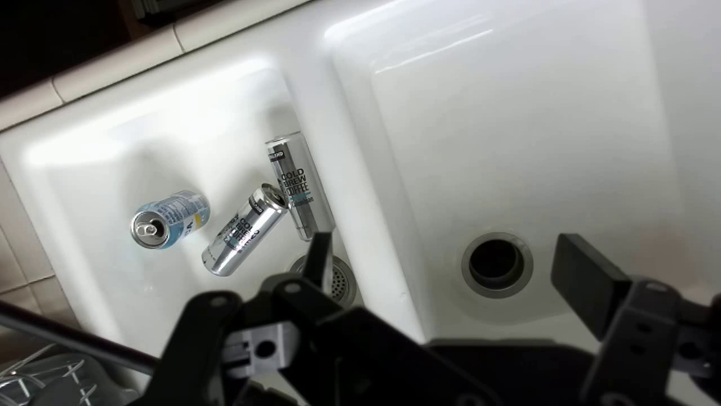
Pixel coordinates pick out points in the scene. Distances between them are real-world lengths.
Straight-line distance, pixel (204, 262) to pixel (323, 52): 388 millimeters.
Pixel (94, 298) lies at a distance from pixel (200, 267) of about 179 millimeters.
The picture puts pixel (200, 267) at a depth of 673 millimeters.
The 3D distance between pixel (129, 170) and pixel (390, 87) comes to 404 millimeters.
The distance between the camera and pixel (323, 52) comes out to 422 millimeters.
